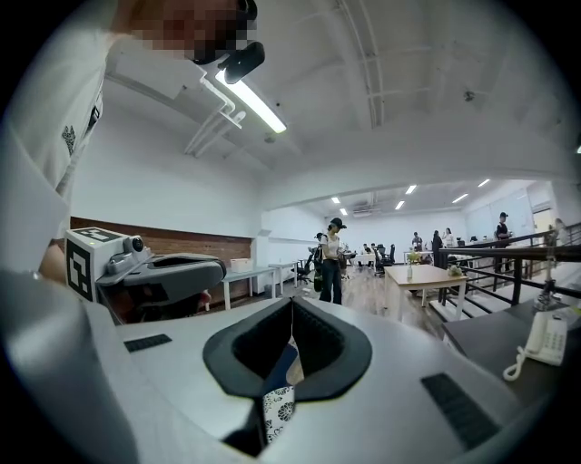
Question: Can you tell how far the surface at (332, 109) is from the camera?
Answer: 1.89m

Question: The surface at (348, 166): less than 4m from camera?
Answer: yes

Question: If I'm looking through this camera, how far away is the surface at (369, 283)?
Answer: 3.76m

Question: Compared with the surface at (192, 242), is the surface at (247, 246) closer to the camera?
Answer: no

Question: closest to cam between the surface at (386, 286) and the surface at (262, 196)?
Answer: the surface at (386, 286)

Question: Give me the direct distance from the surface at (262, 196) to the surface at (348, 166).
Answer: 2.13m

